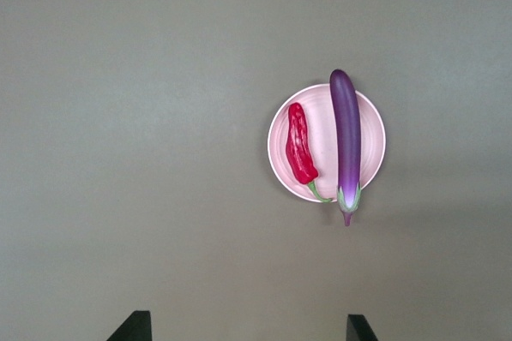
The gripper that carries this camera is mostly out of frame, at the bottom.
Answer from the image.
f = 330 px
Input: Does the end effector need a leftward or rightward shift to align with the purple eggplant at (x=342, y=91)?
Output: Right.
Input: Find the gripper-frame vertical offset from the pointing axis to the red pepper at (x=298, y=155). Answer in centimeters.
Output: 11.6 cm up.
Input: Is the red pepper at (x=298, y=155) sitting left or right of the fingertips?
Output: Right.
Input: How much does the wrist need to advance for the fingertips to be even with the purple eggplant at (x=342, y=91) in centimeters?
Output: Roughly 35.7 cm.
